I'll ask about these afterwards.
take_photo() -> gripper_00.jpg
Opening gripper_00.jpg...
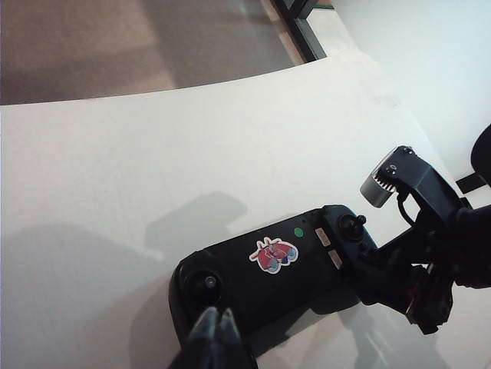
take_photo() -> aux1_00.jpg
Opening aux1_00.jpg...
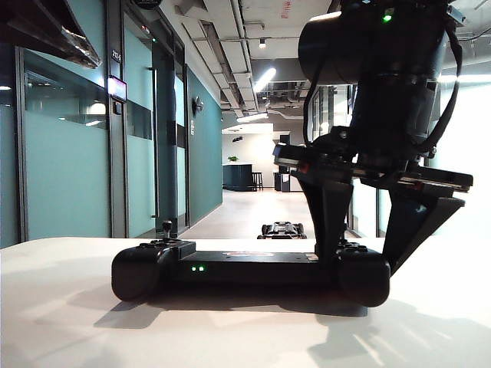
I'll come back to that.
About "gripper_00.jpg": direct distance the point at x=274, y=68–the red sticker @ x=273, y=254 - 145.6 centimetres
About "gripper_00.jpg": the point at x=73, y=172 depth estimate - 31.6 centimetres
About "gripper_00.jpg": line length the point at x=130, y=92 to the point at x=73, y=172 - 105.0 centimetres
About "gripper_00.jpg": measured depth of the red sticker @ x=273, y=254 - 33.2 centimetres
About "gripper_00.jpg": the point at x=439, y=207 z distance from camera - 28.1 centimetres
